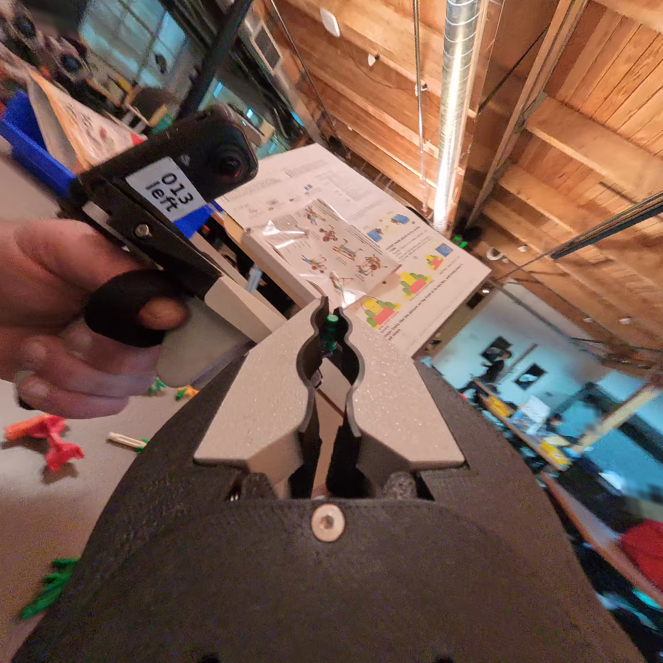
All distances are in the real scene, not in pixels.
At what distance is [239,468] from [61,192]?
2.258 ft

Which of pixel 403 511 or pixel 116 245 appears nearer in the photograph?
pixel 403 511

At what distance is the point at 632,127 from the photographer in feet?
8.177

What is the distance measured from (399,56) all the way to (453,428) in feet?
14.627

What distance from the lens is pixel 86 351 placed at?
13.9 cm

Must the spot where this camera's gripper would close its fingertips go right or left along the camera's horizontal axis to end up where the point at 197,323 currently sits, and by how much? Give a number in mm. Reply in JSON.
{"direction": "left", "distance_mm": 66}

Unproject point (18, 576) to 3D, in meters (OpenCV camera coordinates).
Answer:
(-0.174, 0.136, 0.154)

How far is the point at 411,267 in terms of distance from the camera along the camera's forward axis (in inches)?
17.44

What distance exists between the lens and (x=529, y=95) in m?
2.348

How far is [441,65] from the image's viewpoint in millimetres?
3004

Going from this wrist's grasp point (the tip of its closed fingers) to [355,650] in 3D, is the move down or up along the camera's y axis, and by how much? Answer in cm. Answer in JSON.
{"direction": "down", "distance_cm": 5.7}

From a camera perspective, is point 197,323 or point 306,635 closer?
point 306,635

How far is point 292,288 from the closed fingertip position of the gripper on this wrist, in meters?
0.241

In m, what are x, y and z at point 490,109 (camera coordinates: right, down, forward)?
(1.143, -1.601, 2.004)

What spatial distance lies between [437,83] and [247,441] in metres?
4.259

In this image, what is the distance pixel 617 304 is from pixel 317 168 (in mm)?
6330

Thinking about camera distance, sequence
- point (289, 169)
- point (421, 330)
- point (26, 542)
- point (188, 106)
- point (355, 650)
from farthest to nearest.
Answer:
1. point (188, 106)
2. point (289, 169)
3. point (421, 330)
4. point (26, 542)
5. point (355, 650)

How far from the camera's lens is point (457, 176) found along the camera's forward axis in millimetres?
3935

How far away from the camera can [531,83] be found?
219.4 cm

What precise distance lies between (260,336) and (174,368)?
0.150 feet

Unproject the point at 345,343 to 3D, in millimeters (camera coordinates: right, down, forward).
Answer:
(5, 4, 103)

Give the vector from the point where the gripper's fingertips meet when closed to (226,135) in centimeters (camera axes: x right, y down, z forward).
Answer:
(-6.5, -10.5, 1.8)

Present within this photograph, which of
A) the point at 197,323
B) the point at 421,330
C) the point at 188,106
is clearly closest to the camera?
the point at 197,323

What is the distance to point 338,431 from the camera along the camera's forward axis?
18.34 inches

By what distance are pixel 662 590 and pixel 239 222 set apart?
2582 millimetres

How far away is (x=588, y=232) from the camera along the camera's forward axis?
3370 mm
